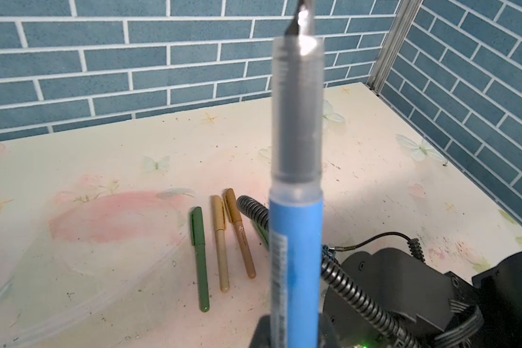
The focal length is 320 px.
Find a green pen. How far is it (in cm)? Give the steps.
Pixel: (199, 261)
Edge pixels: (194, 207), (204, 312)
Size in the image = √((204 − 194)² + (312 − 207)²) = 105 px
Physical size ≈ 13.6 cm
Distance = focal length × physical size / size in the image = 320 × 13.6 / 105 = 41.4 cm
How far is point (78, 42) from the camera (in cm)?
45.9
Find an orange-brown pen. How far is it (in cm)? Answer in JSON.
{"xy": [239, 235], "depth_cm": 46.1}
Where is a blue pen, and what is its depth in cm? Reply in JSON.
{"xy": [295, 266], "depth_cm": 6.8}
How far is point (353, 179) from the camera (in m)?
0.608
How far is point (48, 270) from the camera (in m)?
0.376
